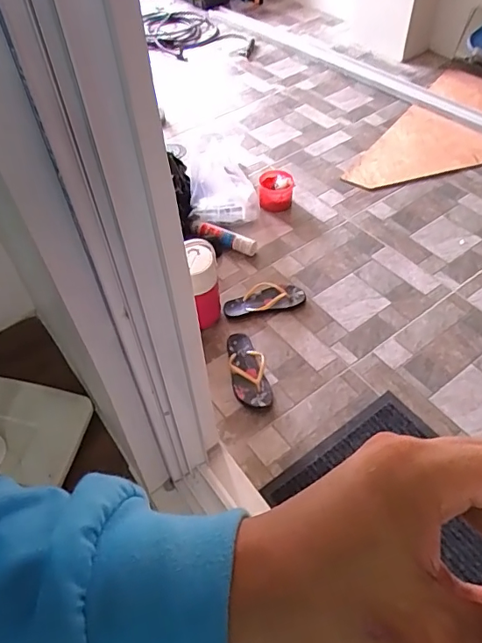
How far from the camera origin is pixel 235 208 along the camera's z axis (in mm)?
1728

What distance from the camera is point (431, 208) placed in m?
1.781

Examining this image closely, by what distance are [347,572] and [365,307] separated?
1324 millimetres

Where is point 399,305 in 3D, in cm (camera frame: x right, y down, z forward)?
(45.5, -4.8, 145.8)

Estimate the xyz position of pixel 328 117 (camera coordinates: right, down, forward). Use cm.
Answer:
(41.3, -96.7, 234.2)

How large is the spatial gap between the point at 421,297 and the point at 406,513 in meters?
1.387

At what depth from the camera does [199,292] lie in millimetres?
1259

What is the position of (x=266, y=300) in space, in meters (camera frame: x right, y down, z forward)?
(0.074, -0.063, 1.452)

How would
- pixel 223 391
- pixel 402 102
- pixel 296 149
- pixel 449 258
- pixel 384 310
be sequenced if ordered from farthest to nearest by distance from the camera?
pixel 402 102, pixel 296 149, pixel 449 258, pixel 384 310, pixel 223 391

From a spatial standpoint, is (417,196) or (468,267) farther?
(417,196)

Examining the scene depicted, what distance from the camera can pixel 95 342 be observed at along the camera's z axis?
666 millimetres

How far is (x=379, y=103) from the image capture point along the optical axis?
93.28 inches

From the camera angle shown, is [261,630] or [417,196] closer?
[261,630]

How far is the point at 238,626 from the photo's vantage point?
0.175 m

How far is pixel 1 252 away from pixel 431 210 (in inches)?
55.31

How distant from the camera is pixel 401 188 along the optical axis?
186.9 centimetres

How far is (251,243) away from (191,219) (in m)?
0.219

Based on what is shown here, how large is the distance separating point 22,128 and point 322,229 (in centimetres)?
132.1

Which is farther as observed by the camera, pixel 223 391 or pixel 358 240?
pixel 358 240

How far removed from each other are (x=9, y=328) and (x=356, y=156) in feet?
4.831

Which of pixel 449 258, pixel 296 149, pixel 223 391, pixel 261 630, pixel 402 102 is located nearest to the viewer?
pixel 261 630

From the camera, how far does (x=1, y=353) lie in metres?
1.397

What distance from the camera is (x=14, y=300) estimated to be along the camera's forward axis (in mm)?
1279
